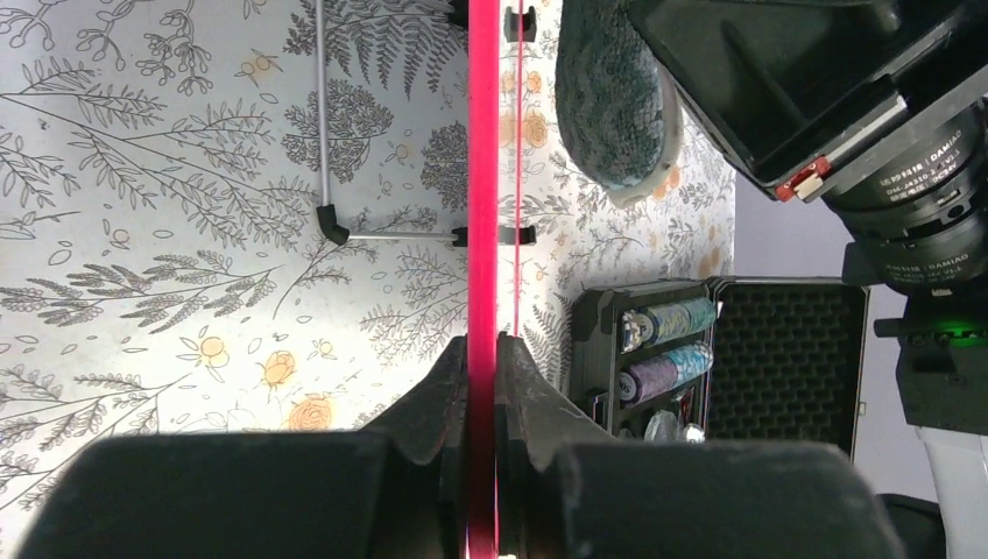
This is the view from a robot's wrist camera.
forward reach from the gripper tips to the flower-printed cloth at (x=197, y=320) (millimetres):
66
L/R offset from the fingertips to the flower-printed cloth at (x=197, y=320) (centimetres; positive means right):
-15.0
